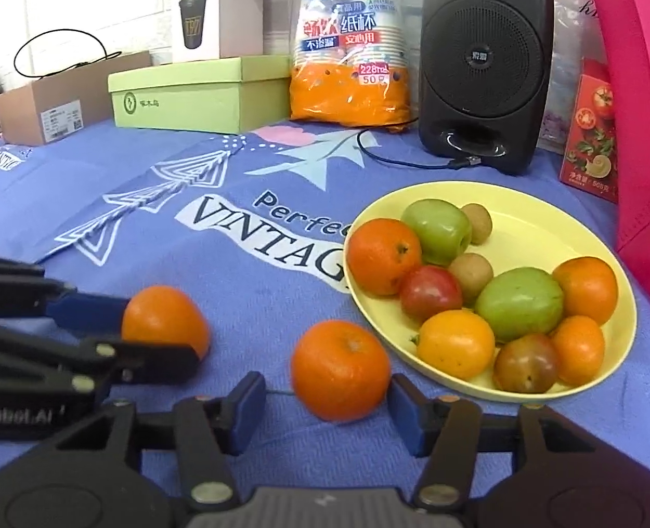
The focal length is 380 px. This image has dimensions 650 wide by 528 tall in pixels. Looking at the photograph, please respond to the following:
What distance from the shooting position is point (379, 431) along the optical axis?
147mm

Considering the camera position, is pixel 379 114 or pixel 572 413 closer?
pixel 572 413

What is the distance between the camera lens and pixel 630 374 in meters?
0.157

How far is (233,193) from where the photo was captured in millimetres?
304

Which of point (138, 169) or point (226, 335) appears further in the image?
point (138, 169)

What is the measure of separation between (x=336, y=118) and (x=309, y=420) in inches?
14.36

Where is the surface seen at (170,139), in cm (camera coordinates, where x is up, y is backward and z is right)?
(15.9, -44.1, -19.3)

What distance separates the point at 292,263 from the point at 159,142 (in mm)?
311

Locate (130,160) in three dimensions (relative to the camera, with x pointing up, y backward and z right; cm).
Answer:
(12.0, -39.0, -22.0)

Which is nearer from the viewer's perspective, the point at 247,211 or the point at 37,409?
the point at 37,409

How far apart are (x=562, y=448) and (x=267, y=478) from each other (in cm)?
10.7

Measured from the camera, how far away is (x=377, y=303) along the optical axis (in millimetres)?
204

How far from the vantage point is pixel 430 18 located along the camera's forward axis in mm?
308

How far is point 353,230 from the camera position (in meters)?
0.235

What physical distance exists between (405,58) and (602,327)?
36.8cm

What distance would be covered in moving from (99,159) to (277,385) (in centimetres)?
40.2

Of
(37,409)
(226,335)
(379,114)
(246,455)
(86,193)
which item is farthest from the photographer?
(379,114)

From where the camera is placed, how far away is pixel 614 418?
0.138m

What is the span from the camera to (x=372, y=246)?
201mm

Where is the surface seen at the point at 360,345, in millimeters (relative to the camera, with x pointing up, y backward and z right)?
(-31, -144, 14)

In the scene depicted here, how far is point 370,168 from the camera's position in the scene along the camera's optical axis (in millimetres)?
343

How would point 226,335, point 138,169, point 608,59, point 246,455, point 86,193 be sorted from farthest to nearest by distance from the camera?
point 138,169 > point 86,193 > point 608,59 > point 226,335 > point 246,455

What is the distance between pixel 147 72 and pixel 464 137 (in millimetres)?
422
